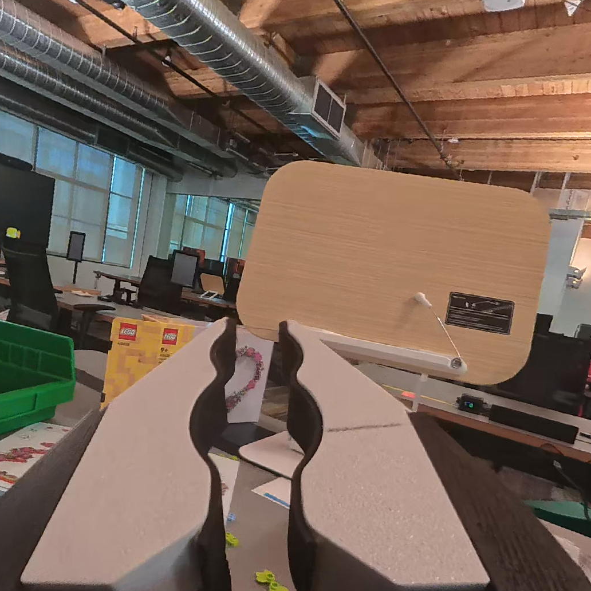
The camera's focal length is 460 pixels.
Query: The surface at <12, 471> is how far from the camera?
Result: 15.0 inches
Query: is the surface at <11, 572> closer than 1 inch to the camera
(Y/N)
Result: N
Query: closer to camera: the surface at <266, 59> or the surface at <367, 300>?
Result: the surface at <367, 300>
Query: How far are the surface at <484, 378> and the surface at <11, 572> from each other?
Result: 20.9 inches
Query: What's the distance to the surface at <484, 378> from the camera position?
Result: 20.6 inches
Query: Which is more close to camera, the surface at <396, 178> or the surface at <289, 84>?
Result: the surface at <396, 178>
